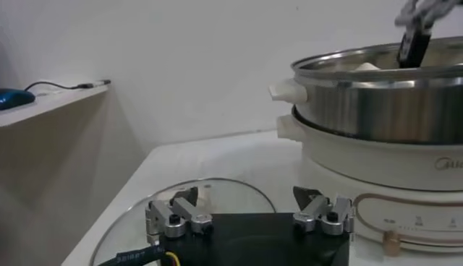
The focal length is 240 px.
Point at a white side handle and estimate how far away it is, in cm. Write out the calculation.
Position in the image: (288, 92)
Endpoints: (269, 91), (306, 91)
Size in pixels = 306 - 269 = 37 px
Physical size ≈ 5.3 cm
Distance from the camera = focal length · physical size / size in pixels = 240 · 5.3 / 37 = 34.4 cm
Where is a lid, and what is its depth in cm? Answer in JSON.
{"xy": [227, 196], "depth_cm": 44.1}
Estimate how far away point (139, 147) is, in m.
0.76
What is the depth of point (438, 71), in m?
0.20
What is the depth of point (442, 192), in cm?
24.4
